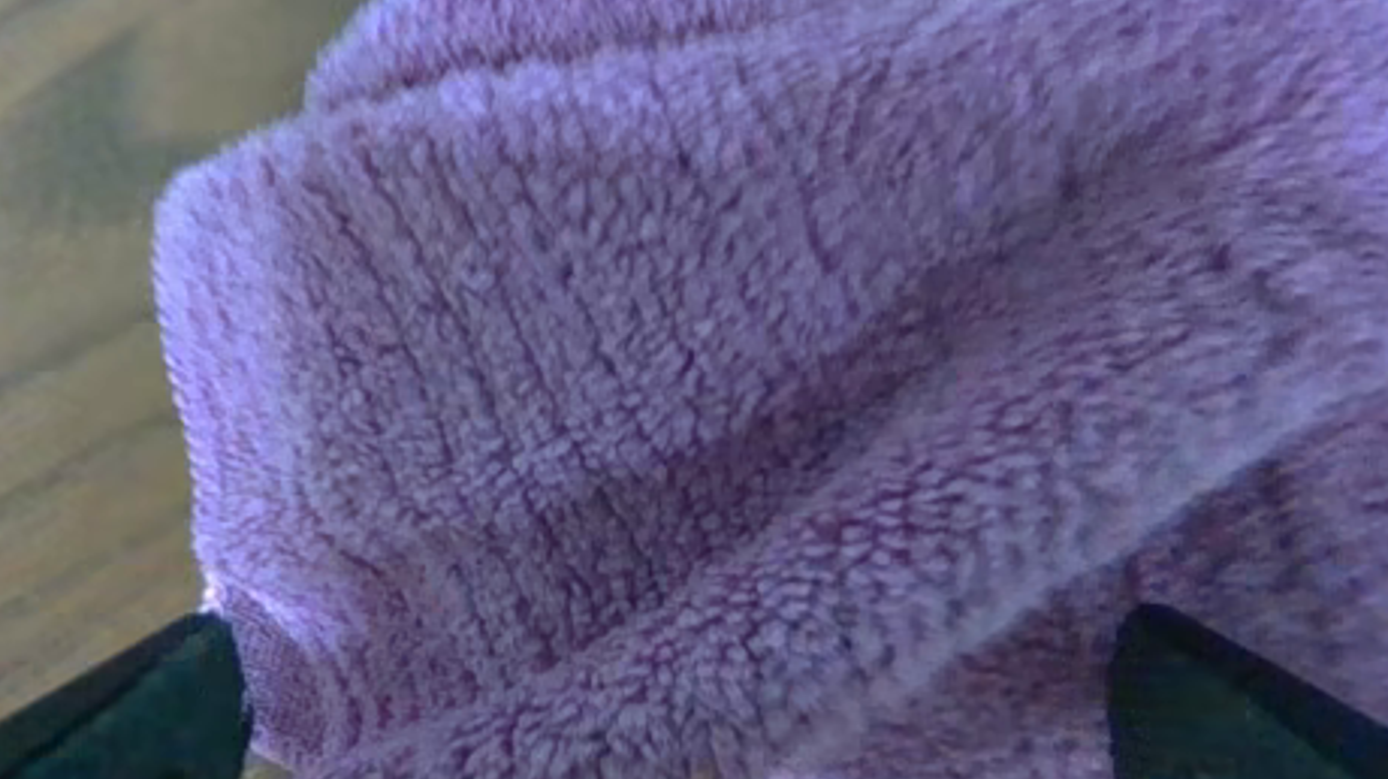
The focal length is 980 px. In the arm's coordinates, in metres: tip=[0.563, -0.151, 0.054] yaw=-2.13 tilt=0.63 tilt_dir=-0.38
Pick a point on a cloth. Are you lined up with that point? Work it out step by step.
Cloth: at (819, 309)
Going straight down, the gripper lands at: (655, 690)
Offset right in the image ≈ 0.017 m
Offset up in the image ≈ 0.037 m
Image right, in the arm's axes = (cos(yaw), sin(yaw)) = (cos(-2.13), sin(-2.13)) = (-0.531, -0.848)
Image up, in the arm's axes = (-sin(yaw), cos(yaw)) = (0.848, -0.531)
Move = offset right * image right + offset up * image up = 0.017 * (-0.531, -0.848) + 0.037 * (0.848, -0.531) = (0.022, -0.034) m
Goal = tip + move = (0.563, -0.151) + (0.022, -0.034) = (0.585, -0.185) m
Distance to move = sqrt(0.022^2 + (-0.034)^2) = 0.040 m
Lined up (within 0.02 m)? 0.040 >= 0.02, so no
